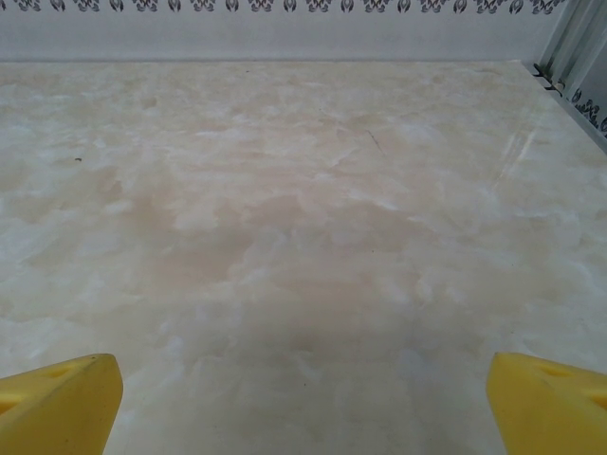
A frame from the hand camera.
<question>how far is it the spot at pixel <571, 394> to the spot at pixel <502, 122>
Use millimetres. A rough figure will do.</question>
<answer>308 millimeters.</answer>
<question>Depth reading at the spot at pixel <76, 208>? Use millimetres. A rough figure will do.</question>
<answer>242 millimeters.</answer>
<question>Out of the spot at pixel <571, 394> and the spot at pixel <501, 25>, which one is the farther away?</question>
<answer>The spot at pixel <501, 25>.</answer>
